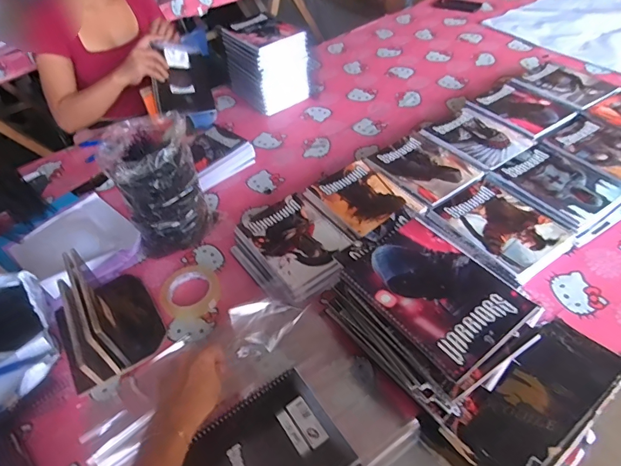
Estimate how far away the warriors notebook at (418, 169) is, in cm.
89.8
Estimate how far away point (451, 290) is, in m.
0.533
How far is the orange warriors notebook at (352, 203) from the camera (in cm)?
85.5
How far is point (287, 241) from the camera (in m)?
0.786
